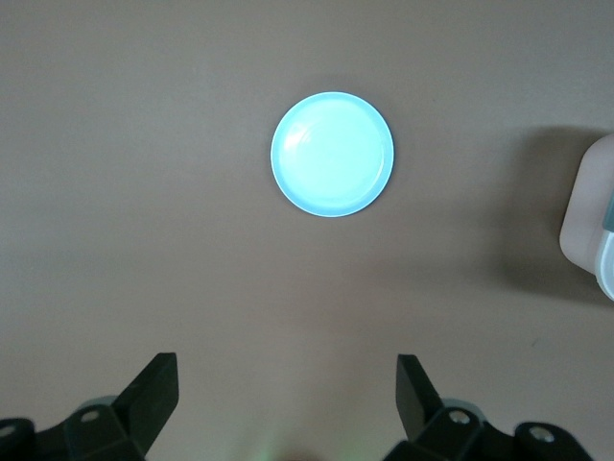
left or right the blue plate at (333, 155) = right
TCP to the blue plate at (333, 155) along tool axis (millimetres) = 422
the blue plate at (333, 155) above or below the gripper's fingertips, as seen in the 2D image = above
